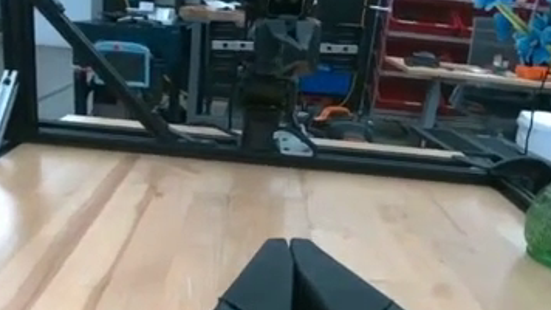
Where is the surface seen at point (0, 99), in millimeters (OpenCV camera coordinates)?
(-387, -78, 679)

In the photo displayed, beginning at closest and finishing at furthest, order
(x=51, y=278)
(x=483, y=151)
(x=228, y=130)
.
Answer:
(x=51, y=278) < (x=228, y=130) < (x=483, y=151)

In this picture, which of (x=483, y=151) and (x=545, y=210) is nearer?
(x=545, y=210)

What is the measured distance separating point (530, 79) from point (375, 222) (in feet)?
10.238

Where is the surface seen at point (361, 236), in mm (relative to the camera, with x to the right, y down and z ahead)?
(95, 91, 563)

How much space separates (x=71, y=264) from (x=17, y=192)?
185 millimetres

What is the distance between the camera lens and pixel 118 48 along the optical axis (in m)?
2.647

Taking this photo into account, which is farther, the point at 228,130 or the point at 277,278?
the point at 228,130

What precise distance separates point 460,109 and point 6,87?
3.481 m

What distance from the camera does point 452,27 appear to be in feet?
13.032

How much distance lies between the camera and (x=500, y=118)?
3647 millimetres

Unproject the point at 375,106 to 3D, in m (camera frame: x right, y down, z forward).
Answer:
(0.793, -0.388, 4.093)

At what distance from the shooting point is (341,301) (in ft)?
0.246

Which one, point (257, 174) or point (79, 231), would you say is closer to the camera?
point (79, 231)

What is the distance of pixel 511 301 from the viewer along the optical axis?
1.534 ft

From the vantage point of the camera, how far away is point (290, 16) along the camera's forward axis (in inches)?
24.04

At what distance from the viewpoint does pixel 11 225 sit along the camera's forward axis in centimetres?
48.8

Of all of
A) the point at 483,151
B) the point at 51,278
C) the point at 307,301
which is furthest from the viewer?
the point at 483,151

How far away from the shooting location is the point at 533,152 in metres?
2.689

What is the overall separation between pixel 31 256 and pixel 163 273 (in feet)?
0.400

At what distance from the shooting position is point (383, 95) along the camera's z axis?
4.066m

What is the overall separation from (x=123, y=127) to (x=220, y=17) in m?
2.071

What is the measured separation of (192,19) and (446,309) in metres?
2.550
